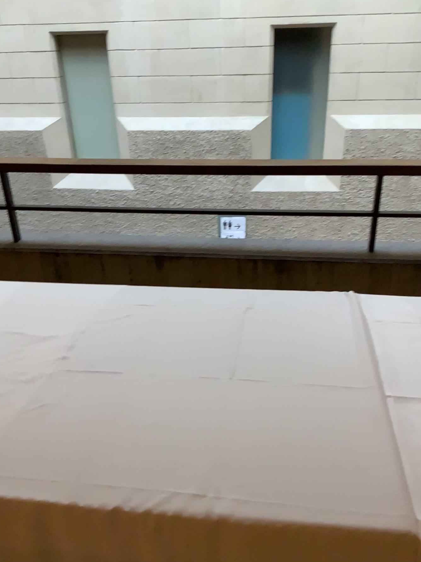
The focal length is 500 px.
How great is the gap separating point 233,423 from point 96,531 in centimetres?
34

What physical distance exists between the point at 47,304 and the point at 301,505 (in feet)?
3.32

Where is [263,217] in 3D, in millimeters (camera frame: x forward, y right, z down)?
(2488, 266, -316)

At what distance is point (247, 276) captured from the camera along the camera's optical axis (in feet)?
7.90

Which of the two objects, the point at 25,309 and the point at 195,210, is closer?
the point at 25,309

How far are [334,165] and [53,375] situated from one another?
1.66 meters

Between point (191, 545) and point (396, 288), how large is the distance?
1.72 m

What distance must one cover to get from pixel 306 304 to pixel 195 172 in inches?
46.0

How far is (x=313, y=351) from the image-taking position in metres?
1.30

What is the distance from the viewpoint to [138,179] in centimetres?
251

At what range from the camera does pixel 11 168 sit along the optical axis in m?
2.56

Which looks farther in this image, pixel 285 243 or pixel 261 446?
pixel 285 243

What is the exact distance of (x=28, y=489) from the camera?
959 mm

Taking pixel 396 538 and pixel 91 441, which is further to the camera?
pixel 91 441

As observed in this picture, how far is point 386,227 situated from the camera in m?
2.45

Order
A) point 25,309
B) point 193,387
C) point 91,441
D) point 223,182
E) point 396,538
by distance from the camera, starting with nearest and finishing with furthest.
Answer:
point 396,538
point 91,441
point 193,387
point 25,309
point 223,182

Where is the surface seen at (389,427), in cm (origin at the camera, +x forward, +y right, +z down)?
(106, 38, 31)

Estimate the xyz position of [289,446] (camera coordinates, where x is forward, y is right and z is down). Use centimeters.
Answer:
(102, 16, 33)

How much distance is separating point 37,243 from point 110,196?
0.47 metres

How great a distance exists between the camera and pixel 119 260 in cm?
259

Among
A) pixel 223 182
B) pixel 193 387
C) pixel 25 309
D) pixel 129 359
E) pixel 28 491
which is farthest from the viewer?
pixel 223 182

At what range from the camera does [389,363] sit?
4.10ft

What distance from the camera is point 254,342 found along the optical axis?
1354 millimetres
